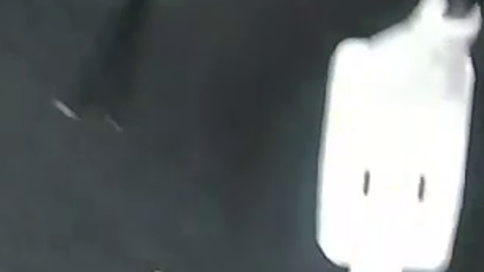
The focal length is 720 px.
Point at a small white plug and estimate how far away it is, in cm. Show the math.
Position in the image: (402, 84)
Edges: (323, 135), (465, 150)
Size in the image = √((465 - 323)² + (150 - 135)²) = 143 px
Physical size ≈ 2.8 cm
Depth = focal length × physical size / size in the image = 720 × 2.8 / 143 = 14.1 cm
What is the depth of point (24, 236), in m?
0.179
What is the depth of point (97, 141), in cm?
17.6
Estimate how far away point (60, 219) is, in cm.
17.8
